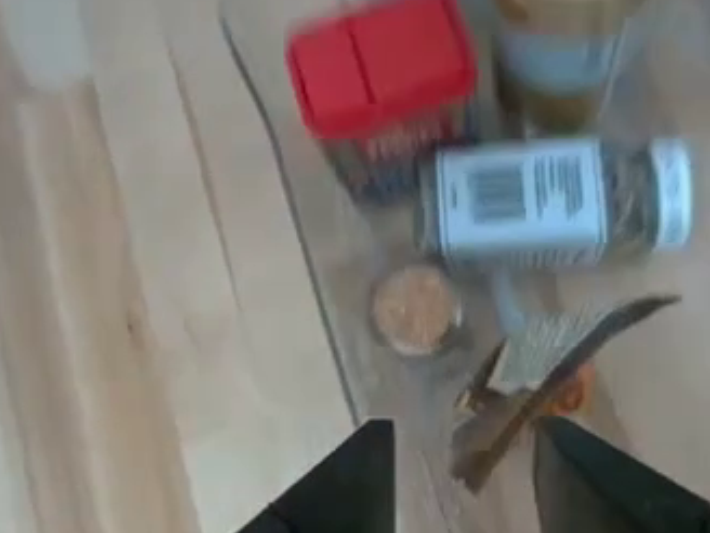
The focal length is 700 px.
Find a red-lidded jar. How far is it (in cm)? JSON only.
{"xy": [384, 59], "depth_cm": 25.1}
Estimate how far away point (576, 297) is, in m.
0.311
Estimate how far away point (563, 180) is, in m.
0.272
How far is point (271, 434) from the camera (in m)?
0.319
